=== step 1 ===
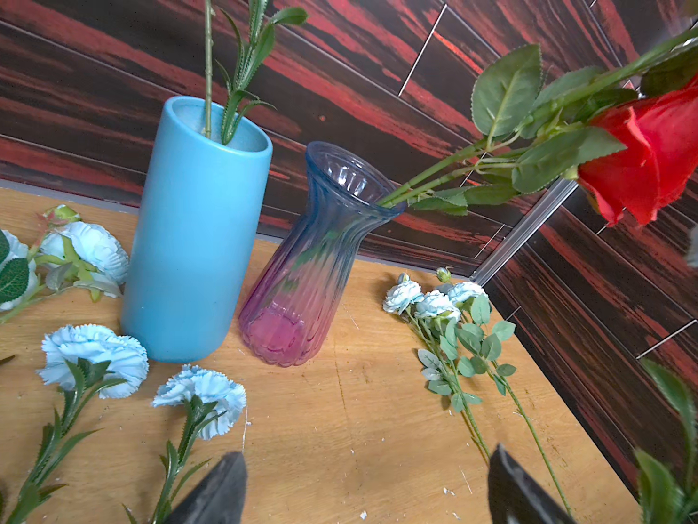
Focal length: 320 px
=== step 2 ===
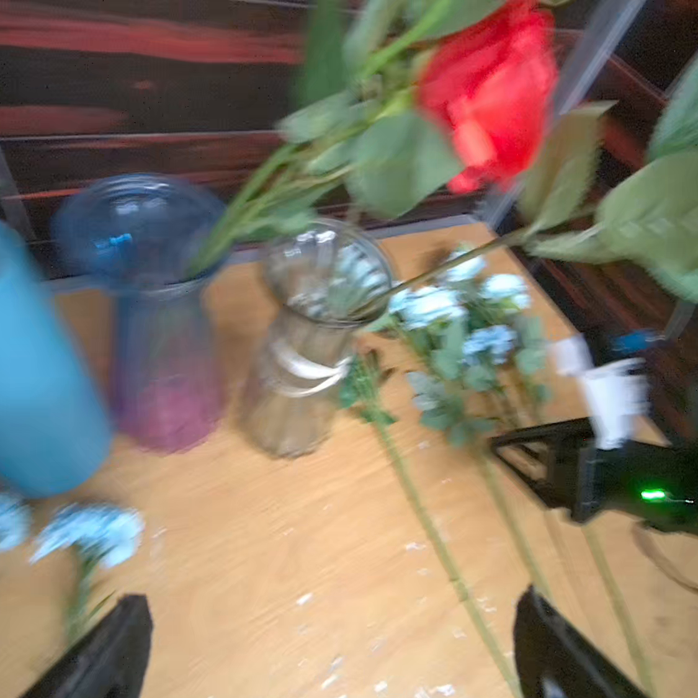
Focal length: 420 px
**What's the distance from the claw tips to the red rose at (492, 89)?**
~18 cm

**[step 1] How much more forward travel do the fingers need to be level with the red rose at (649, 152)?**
~10 cm

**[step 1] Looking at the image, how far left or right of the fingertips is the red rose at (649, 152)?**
right: 14 cm

